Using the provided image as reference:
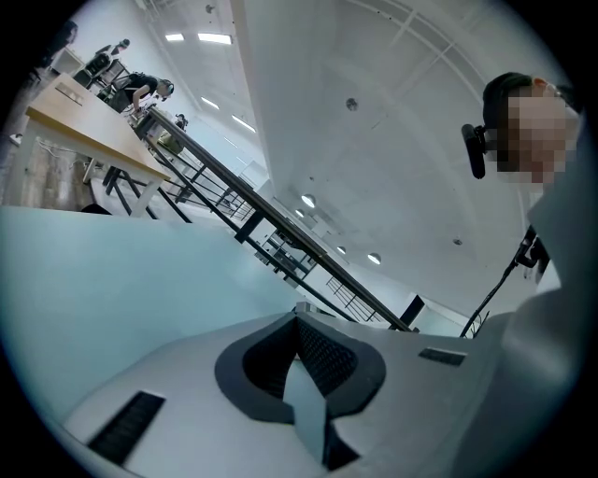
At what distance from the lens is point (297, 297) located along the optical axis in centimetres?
67.4

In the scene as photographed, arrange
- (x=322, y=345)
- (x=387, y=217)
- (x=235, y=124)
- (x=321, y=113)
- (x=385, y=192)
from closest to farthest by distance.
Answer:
1. (x=322, y=345)
2. (x=321, y=113)
3. (x=385, y=192)
4. (x=387, y=217)
5. (x=235, y=124)

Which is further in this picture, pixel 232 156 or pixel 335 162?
pixel 232 156

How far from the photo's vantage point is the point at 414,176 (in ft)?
6.63

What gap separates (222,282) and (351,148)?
128.72 inches

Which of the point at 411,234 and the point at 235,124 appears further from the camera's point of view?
the point at 235,124

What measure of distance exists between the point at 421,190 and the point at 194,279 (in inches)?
130.06

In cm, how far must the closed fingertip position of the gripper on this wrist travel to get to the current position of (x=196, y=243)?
40.3

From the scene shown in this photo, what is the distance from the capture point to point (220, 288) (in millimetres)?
299

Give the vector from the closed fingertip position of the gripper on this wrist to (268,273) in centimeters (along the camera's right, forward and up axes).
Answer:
(-15.1, 56.5, -11.1)

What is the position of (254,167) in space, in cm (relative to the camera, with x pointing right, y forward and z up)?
(-158.2, 473.9, 265.8)

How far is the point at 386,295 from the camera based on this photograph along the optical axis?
431.6cm

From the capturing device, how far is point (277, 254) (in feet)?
24.43

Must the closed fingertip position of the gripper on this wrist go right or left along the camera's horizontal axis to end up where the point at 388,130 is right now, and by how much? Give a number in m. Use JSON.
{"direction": "right", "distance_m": 1.486}

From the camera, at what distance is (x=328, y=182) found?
12.806 feet

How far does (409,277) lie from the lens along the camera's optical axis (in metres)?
3.88

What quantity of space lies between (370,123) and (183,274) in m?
3.01

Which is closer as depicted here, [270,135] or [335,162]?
[270,135]

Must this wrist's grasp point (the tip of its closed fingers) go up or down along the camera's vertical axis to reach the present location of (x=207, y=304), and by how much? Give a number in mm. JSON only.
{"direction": "down", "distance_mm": 69}

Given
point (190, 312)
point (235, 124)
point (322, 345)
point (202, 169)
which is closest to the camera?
point (322, 345)

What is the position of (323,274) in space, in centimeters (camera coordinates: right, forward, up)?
(132.7, 700.8, -175.8)

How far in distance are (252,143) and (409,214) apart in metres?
5.34

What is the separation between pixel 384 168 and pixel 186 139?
10.129 feet

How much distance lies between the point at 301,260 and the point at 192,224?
7.14 metres

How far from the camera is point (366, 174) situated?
2.79 metres

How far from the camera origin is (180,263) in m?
0.25

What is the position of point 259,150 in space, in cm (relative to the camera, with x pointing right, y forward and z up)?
(-137.6, 448.1, 319.8)
